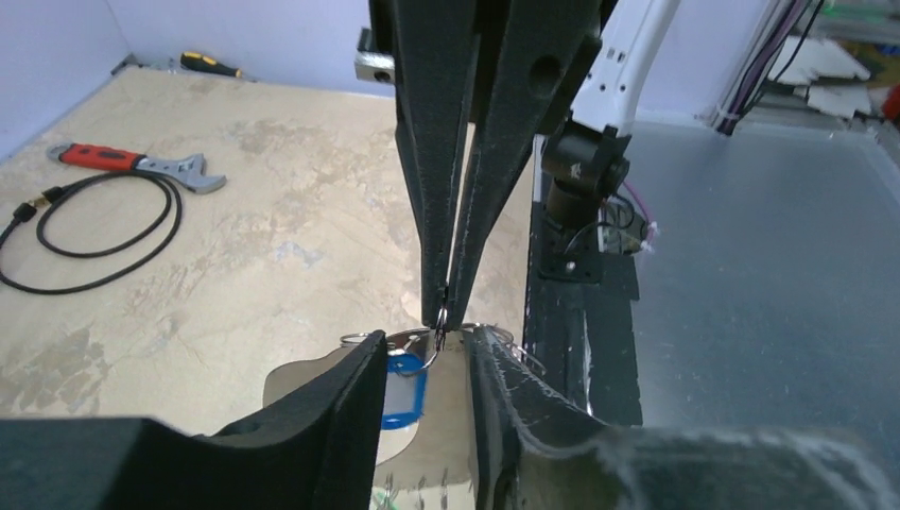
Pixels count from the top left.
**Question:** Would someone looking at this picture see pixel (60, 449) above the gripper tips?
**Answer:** No.

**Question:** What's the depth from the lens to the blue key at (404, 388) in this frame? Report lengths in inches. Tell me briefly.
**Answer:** Looks like 6 inches.

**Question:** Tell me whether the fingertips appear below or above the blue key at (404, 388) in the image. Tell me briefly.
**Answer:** In the image, the fingertips are above the blue key at (404, 388).

